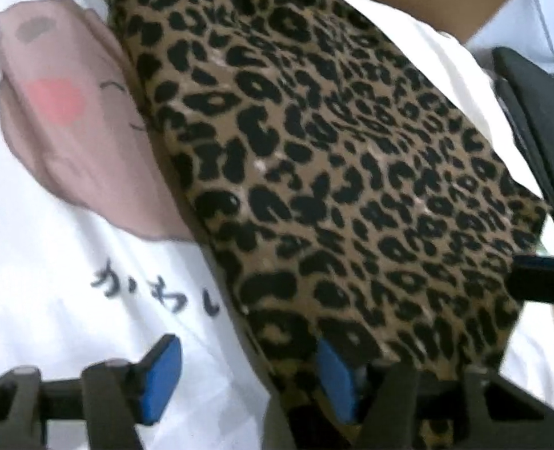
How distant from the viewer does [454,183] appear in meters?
0.32

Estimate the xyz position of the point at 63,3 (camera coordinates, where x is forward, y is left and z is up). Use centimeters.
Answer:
(24.4, 14.8, 16.0)

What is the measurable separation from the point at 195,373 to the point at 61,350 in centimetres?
5.8

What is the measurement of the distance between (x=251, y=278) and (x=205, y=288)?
26 millimetres

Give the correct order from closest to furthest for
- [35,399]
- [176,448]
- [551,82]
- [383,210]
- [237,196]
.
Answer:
[35,399], [176,448], [237,196], [383,210], [551,82]

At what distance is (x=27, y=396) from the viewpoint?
72mm

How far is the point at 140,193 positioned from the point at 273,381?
11.1 centimetres

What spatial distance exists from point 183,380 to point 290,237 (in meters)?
0.08

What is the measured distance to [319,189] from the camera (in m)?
0.24

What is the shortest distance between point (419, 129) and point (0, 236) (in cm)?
30.4

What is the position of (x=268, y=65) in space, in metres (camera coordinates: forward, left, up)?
(0.244, 0.004, 0.096)

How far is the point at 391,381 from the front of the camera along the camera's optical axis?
0.09 metres

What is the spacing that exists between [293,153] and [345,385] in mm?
154

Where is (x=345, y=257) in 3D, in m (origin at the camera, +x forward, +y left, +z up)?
(0.216, -0.035, -0.017)

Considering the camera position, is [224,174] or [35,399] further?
[224,174]

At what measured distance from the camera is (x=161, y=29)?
0.698 ft

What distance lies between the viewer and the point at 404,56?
0.34m

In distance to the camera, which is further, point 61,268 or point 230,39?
point 230,39

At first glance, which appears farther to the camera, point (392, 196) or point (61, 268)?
point (392, 196)

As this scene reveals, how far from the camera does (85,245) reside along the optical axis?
0.18m

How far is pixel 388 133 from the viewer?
11.81 inches

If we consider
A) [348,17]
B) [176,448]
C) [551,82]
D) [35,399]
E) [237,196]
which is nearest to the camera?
[35,399]

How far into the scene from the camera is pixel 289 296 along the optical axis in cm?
17.9
